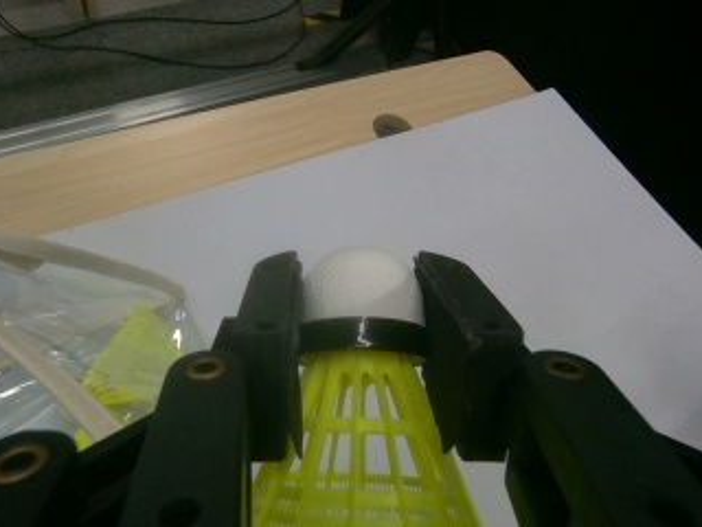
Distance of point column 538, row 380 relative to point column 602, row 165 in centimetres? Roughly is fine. 61 cm.
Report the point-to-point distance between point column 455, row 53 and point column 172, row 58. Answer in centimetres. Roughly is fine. 87 cm.
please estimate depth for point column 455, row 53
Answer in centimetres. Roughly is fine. 152 cm.
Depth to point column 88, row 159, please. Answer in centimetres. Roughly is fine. 41 cm.
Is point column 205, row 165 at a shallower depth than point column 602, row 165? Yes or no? Yes.
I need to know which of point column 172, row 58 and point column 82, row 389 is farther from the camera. Point column 172, row 58.
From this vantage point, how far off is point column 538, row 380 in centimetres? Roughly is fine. 7 cm.
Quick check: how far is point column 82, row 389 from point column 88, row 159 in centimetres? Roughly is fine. 34 cm.
